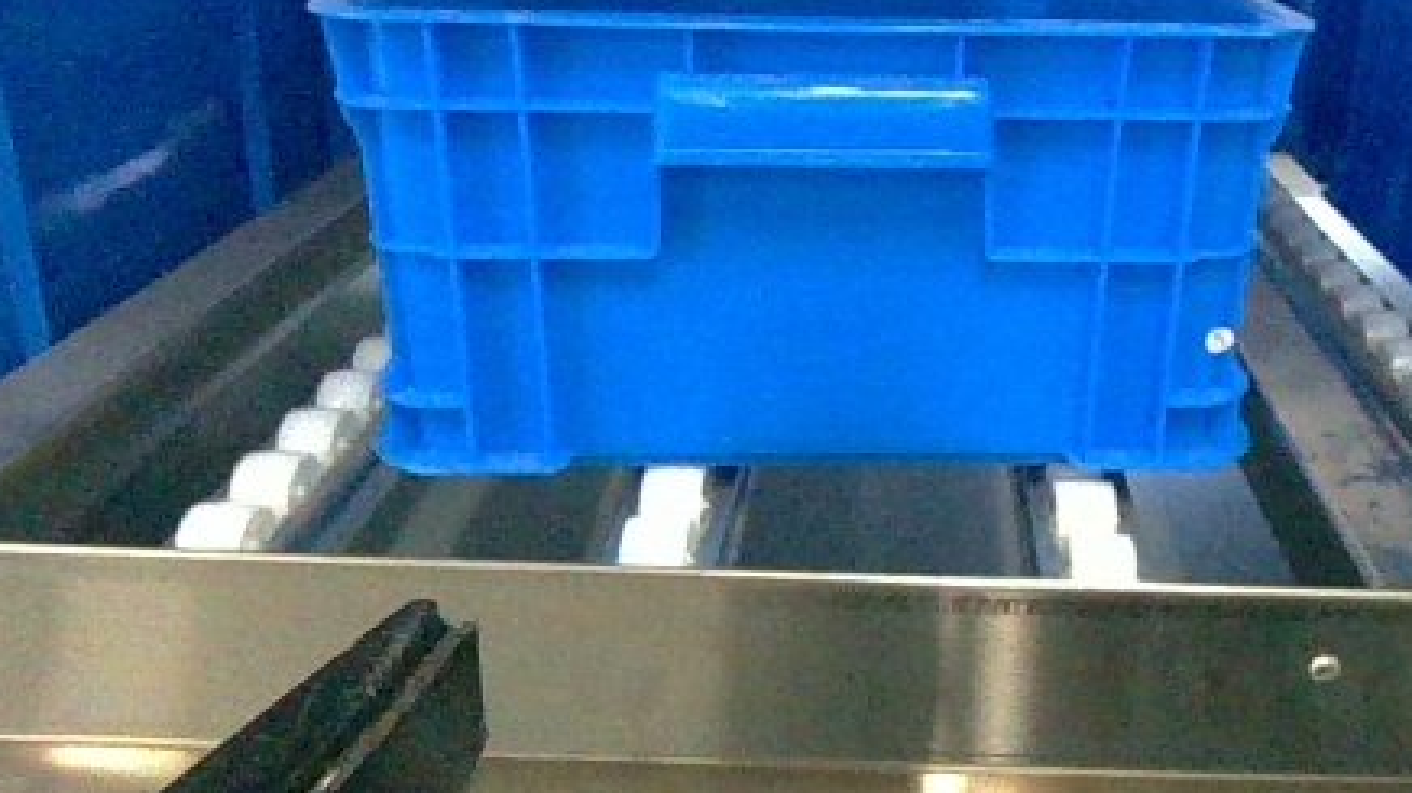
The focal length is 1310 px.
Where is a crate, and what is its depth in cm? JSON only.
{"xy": [820, 186], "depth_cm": 42.3}
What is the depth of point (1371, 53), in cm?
75.1
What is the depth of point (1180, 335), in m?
0.46
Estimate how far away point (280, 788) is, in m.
0.08
